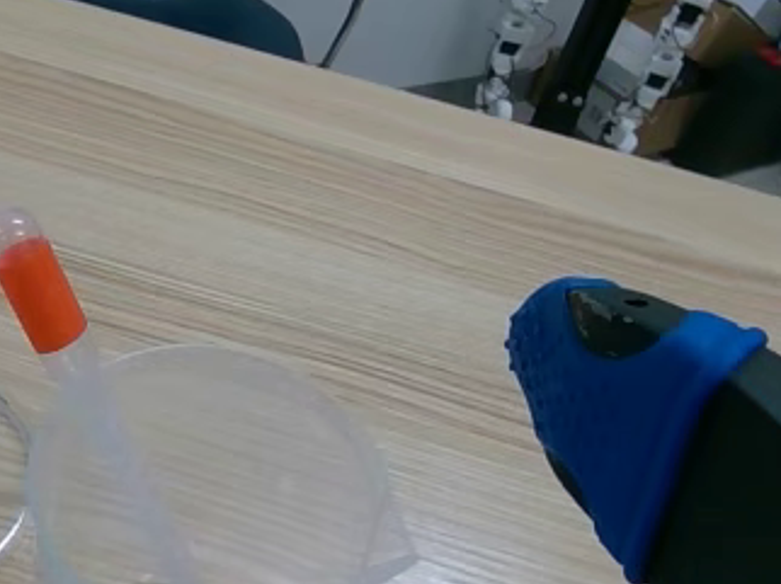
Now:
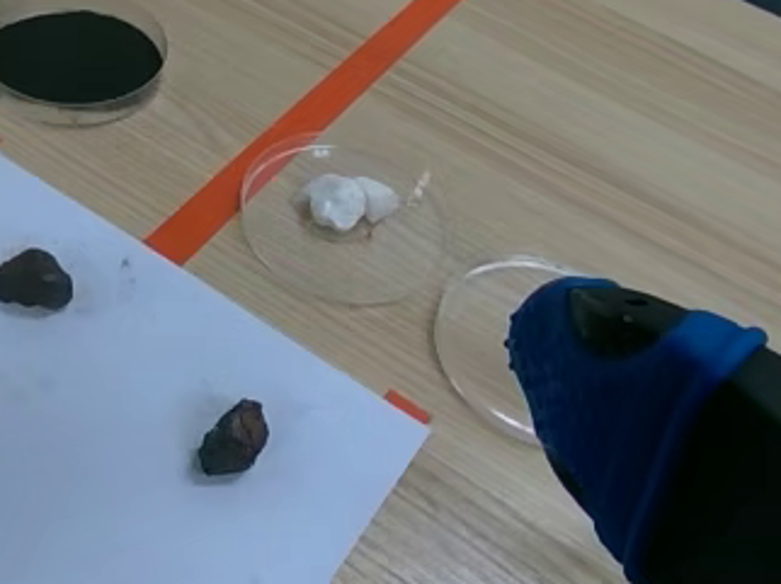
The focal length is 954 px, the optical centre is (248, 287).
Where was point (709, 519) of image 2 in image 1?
on the gripper
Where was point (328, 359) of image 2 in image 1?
out of view
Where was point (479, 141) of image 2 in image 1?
out of view
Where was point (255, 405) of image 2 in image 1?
out of view
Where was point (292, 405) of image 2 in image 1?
out of view
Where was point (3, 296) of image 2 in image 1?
out of view
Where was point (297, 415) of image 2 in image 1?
out of view
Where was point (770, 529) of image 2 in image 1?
on the gripper
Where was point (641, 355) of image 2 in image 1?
on the gripper
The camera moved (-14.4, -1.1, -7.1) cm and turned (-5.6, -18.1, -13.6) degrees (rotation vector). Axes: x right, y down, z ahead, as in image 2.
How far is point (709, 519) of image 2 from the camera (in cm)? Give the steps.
Same point in image 1: it moves with the camera, so can't triangulate
Estimated depth: about 8.8 cm
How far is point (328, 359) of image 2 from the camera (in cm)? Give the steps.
Same point in image 1: out of view, so can't triangulate
Estimated depth: about 36.7 cm
